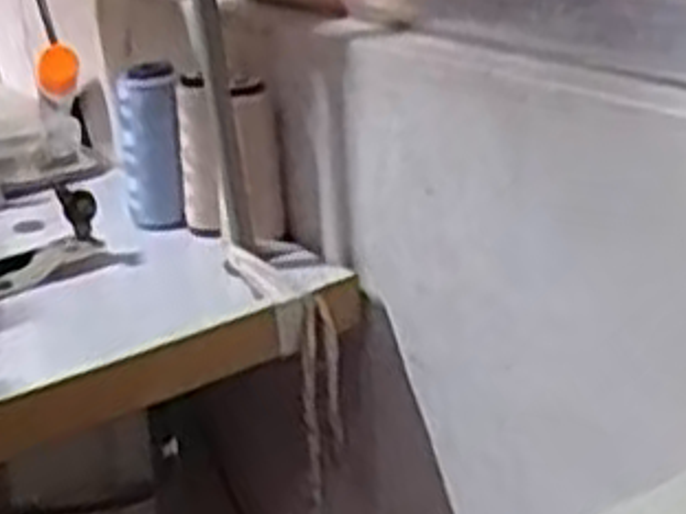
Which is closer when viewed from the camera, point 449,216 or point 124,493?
point 449,216

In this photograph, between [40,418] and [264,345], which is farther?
[264,345]

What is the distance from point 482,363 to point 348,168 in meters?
0.171

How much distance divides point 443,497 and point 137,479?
0.702 feet

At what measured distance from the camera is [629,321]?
2.417 ft

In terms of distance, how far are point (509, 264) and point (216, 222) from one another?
0.906 feet

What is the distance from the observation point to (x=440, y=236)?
83.7 cm

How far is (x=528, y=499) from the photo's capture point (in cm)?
82.6

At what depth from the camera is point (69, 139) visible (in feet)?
3.773

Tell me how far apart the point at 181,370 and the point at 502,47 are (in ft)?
0.887

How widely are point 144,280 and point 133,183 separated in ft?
0.360

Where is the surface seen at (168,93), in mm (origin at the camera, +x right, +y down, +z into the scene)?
(-124, -116, 968)

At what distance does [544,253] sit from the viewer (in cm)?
76.8

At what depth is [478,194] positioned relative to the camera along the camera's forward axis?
0.804 meters

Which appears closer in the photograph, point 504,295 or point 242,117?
point 504,295

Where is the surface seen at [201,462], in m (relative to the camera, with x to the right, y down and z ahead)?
(-0.114, 0.165, 1.088)

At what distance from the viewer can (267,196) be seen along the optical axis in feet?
3.158

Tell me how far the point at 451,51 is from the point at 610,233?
0.165 meters

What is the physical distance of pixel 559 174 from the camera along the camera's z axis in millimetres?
746

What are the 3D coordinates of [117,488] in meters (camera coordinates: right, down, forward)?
(-0.158, 0.163, 0.945)

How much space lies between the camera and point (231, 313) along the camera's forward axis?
2.846ft
